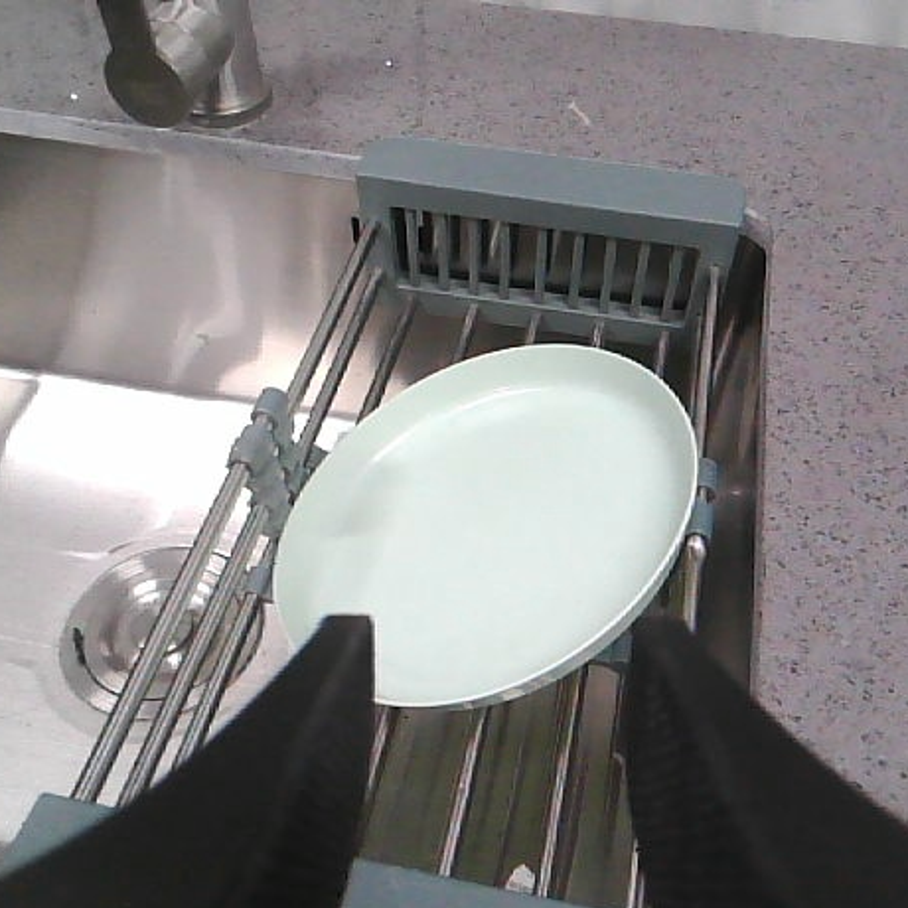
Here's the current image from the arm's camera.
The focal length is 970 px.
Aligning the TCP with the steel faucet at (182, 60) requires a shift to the left.
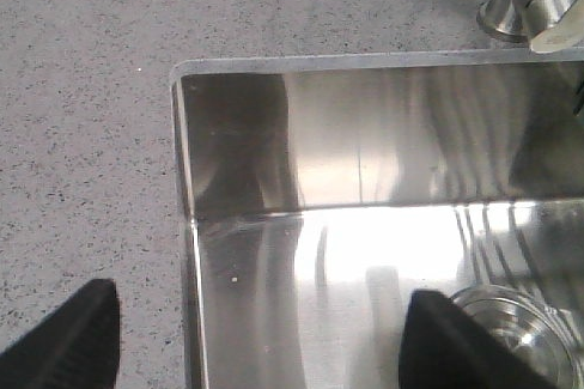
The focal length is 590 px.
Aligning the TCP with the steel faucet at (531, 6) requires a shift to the right.
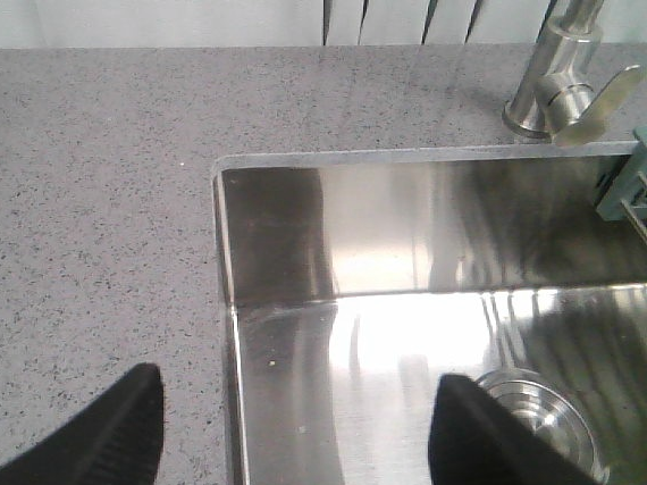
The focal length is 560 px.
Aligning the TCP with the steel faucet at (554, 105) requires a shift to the right.
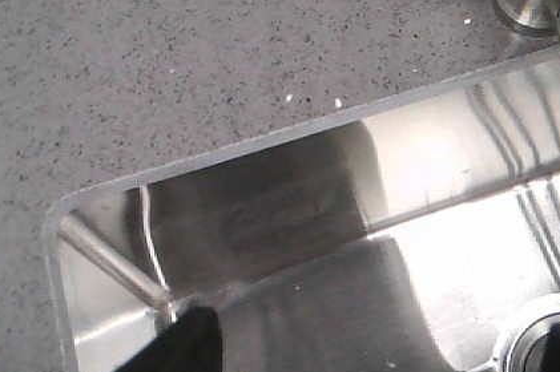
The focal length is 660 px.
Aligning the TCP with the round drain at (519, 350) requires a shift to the right.
